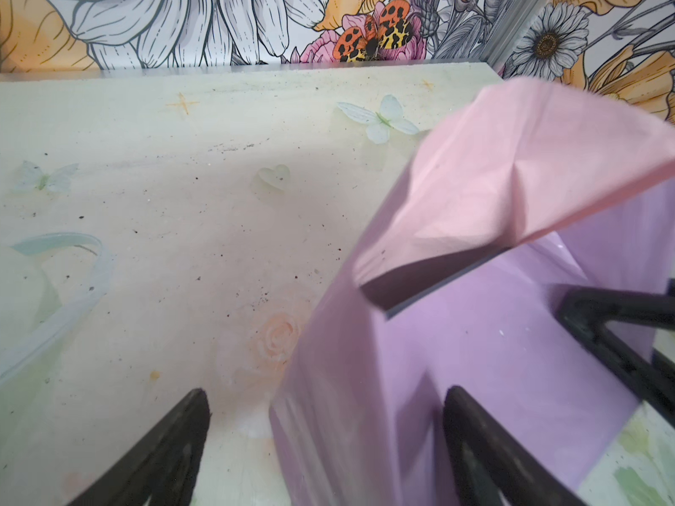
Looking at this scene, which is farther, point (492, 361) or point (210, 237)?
point (210, 237)

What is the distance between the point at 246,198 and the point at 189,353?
0.140 m

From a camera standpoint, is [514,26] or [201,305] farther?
[514,26]

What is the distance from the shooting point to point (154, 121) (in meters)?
0.291

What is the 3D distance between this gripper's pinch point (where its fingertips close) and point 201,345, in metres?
0.149

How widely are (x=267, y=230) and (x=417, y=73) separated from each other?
1.319ft

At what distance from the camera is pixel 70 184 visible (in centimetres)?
23.7

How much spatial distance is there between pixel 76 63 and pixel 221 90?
0.162m

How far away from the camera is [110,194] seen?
0.242m

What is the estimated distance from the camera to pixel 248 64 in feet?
1.324

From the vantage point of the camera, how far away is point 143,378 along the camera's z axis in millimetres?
189

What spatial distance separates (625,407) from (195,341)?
236 millimetres

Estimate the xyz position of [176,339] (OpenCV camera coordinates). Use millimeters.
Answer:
(-117, 58, 205)

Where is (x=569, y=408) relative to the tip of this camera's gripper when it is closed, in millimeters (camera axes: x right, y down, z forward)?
(94, 8, 19)

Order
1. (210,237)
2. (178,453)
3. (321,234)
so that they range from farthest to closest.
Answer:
(321,234)
(210,237)
(178,453)

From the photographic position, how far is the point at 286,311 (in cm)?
23.6

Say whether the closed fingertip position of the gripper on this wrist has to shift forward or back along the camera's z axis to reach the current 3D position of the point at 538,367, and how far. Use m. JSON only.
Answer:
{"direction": "forward", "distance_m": 0.025}

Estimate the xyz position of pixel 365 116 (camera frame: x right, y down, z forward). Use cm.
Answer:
(3.7, -17.7, 38.9)

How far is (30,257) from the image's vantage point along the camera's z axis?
20.3cm

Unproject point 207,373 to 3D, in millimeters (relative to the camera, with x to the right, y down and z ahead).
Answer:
(-92, 79, 201)

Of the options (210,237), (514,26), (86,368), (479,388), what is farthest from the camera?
(514,26)

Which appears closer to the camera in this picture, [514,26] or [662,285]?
[662,285]

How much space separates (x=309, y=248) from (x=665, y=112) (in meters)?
0.596

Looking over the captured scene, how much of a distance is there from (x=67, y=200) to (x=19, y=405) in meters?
0.147

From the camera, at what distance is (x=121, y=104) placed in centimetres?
29.0

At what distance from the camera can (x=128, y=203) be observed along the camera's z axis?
24.2 centimetres

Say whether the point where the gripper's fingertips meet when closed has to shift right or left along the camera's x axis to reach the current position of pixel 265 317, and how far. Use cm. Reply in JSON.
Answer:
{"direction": "left", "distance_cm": 5.5}
